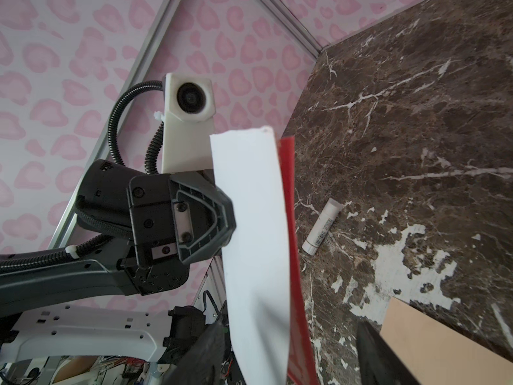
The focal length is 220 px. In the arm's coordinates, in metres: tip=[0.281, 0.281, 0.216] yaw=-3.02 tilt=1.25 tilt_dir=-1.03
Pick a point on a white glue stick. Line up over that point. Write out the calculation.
White glue stick: at (321, 226)
Spot straight below the gripper: (456, 330)
Error right in the picture ≈ -0.143 m
Error up in the picture ≈ 0.146 m
Picture right, in the arm's axes = (cos(yaw), sin(yaw)) = (cos(-3.02), sin(-3.02)) = (-0.993, -0.121)
Picture up, in the arm's axes = (-sin(yaw), cos(yaw)) = (0.121, -0.993)
Move = error right × picture right + error up × picture up = -0.143 × (-0.993, -0.121) + 0.146 × (0.121, -0.993) = (0.160, -0.128) m
New position = tip + move = (0.281, 0.281) + (0.160, -0.128) = (0.441, 0.153) m
Distance to move = √(0.160² + (-0.128)²) = 0.205 m
Lined up before the move (within 0.02 m)? 0.205 ≥ 0.02, so no
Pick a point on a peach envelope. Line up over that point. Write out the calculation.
Peach envelope: at (443, 349)
Spot straight below the gripper: (456, 330)
Error right in the picture ≈ -0.017 m
Error up in the picture ≈ -0.015 m
Picture right, in the arm's axes = (cos(yaw), sin(yaw)) = (cos(-3.02), sin(-3.02)) = (-0.993, -0.121)
Picture up, in the arm's axes = (-sin(yaw), cos(yaw)) = (0.121, -0.993)
Move = error right × picture right + error up × picture up = -0.017 × (-0.993, -0.121) + (-0.015) × (0.121, -0.993) = (0.015, 0.017) m
New position = tip + move = (0.281, 0.281) + (0.015, 0.017) = (0.296, 0.298) m
Distance to move = √(0.015² + 0.017²) = 0.023 m
Lined up before the move (within 0.02 m)? 0.023 ≥ 0.02, so no
